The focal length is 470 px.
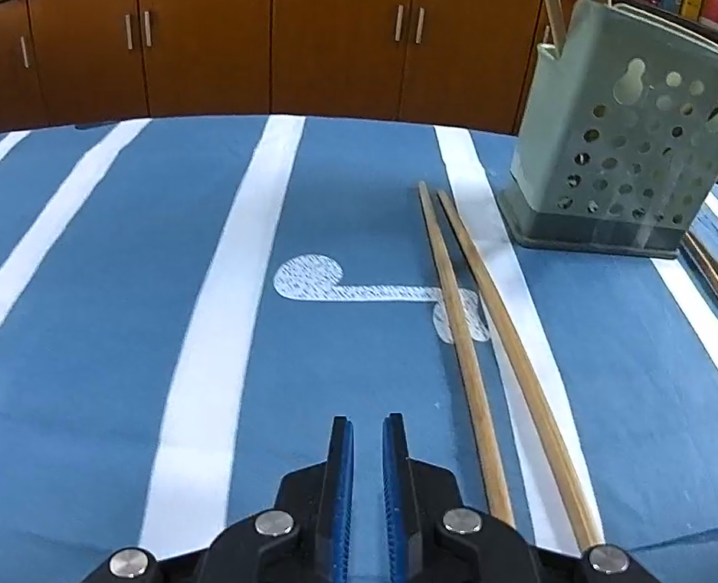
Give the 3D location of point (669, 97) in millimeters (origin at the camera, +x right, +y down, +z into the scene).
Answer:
(159, -103, 191)

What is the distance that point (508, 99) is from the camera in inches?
52.95

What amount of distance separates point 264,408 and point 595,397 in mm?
139

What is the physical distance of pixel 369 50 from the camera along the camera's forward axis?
48.19 inches

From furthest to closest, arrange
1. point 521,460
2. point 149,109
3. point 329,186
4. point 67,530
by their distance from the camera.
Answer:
point 149,109 → point 329,186 → point 521,460 → point 67,530

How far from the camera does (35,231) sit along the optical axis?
239mm

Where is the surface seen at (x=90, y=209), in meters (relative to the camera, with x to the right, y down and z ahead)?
(-0.166, -0.052, 0.257)

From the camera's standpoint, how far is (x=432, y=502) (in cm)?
8.6

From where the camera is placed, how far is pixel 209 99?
50.51 inches

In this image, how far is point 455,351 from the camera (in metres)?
0.199

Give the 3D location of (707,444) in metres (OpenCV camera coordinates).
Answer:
(0.161, 0.069, 0.166)

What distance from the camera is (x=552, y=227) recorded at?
0.838 feet

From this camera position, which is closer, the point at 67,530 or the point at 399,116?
the point at 67,530

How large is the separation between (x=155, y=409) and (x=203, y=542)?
5.7 cm

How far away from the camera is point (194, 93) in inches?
49.72

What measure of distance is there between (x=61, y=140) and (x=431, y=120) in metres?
1.235

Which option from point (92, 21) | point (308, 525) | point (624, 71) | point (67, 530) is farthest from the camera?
point (92, 21)

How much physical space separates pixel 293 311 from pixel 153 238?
0.096m

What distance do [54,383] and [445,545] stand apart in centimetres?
17.1

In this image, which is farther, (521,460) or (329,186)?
(329,186)

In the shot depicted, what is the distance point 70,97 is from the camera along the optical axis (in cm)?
119.5

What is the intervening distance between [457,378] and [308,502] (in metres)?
0.115

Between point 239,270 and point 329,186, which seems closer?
point 239,270
